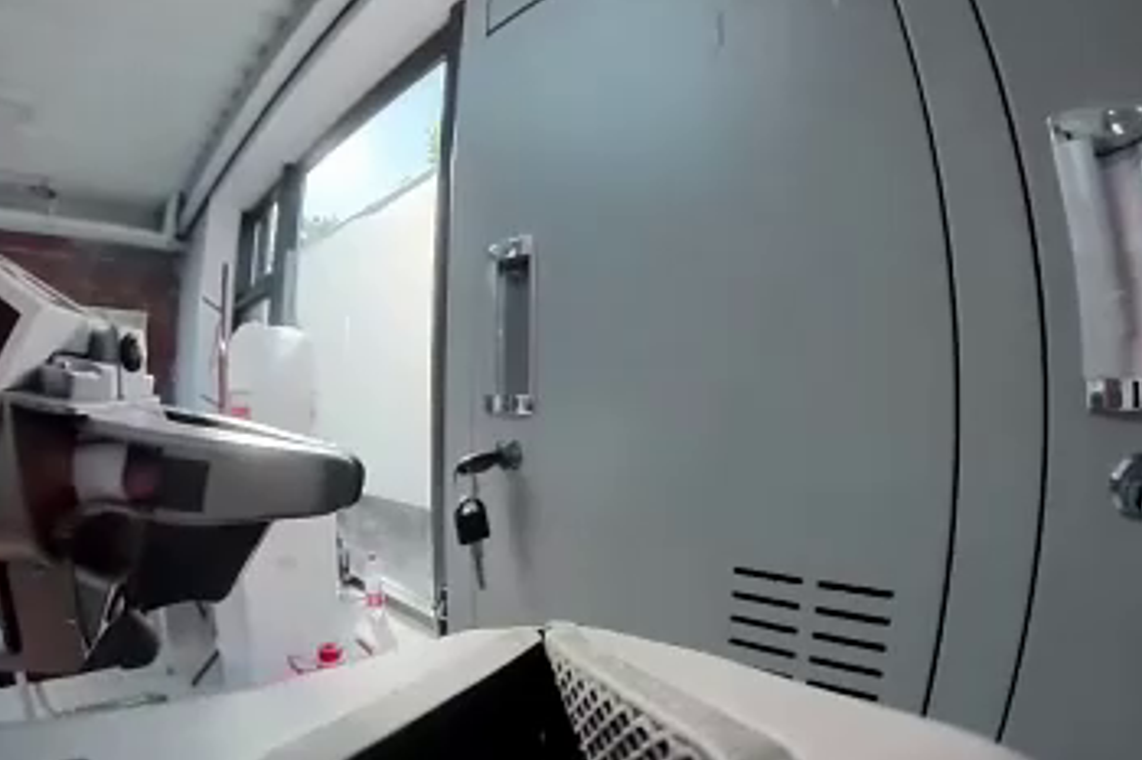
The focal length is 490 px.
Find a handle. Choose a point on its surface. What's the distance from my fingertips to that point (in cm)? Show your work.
Where the fingertips would meet: pixel (515, 615), depth ≈ 10.7 cm
Handle: pixel (513, 256), depth ≈ 29.6 cm
Ahead = object depth − fingertip depth = 29.6 − 10.7 = 18.9 cm
Right of the fingertips ≈ -1.3 cm
Down from the fingertips ≈ -13.1 cm
Straight-line distance = √(ahead² + right² + down²) = √(18.9² + (-1.3)² + (-13.1)²) = 23.0 cm
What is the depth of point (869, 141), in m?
0.164
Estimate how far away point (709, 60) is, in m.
0.210
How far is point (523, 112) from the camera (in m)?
0.296
